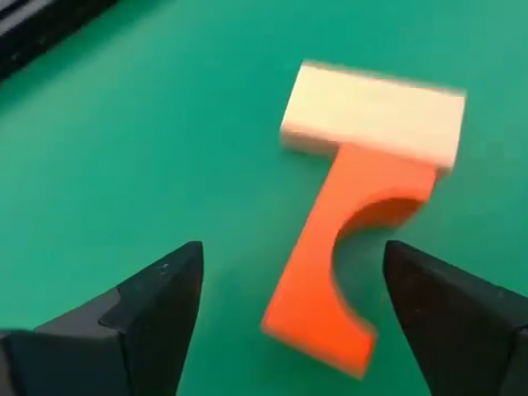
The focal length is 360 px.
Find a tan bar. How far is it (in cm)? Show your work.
Position in the image: (373, 112)
Edge pixels: (287, 102), (460, 134)
Apparent span = sqrt((460 - 287)**2 + (134 - 102)**2) = 176 px
True span ~ 5.5 cm
Depth = focal length * true span / apparent span = 360 * 5.5 / 176 = 11.2 cm
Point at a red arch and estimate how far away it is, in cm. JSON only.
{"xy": [315, 259], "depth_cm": 9.5}
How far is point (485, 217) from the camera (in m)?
0.12
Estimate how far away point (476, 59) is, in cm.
13.8
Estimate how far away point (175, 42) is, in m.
0.16
